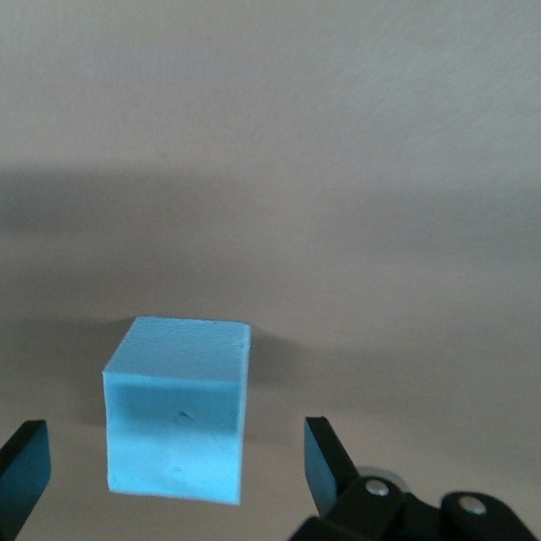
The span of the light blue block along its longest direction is 7.9 centimetres.
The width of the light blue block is 5.5 centimetres.
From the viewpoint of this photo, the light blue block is 16.8 centimetres away.
